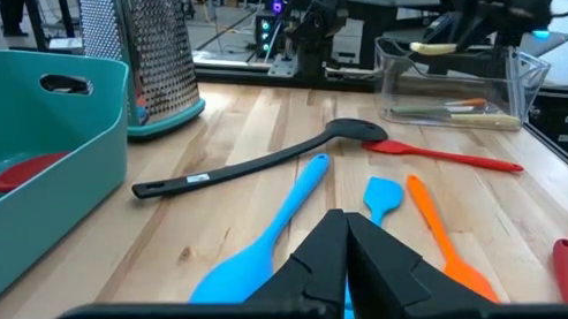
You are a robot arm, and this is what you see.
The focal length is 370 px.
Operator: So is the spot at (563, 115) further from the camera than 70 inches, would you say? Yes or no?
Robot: no
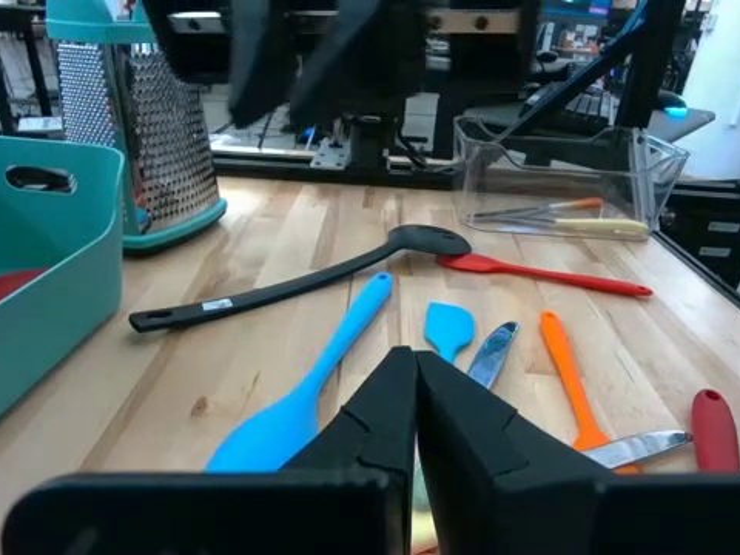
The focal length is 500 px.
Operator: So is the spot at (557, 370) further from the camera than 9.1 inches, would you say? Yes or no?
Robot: yes
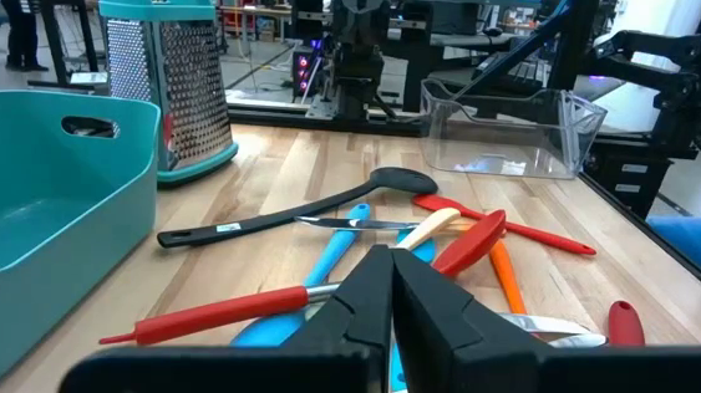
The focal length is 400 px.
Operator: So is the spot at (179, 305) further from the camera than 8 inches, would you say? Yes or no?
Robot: yes
